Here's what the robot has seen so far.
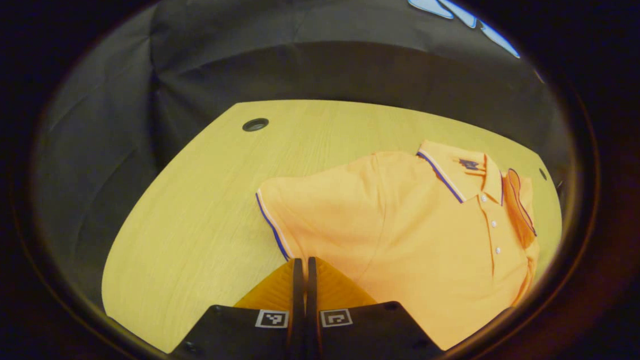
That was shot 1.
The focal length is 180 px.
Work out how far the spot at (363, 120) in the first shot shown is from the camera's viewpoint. Approximately 14.3 inches.
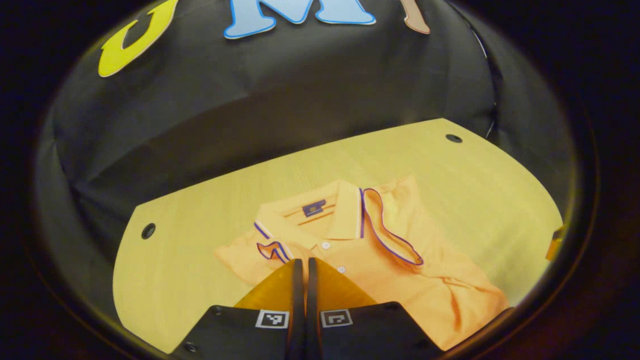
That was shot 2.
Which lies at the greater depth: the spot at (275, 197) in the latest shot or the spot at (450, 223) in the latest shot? The spot at (275, 197) in the latest shot.
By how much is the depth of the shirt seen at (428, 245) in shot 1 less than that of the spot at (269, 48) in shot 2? 5.8 inches.
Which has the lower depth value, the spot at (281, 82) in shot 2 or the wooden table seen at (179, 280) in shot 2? The wooden table seen at (179, 280) in shot 2.
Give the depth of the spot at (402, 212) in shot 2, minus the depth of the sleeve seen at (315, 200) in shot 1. 2.0 inches.
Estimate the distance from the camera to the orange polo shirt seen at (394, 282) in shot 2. Approximately 6.9 inches.
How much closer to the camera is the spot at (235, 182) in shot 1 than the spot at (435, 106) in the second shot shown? 12.1 inches.
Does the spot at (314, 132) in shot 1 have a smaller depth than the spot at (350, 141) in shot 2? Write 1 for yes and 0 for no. 1
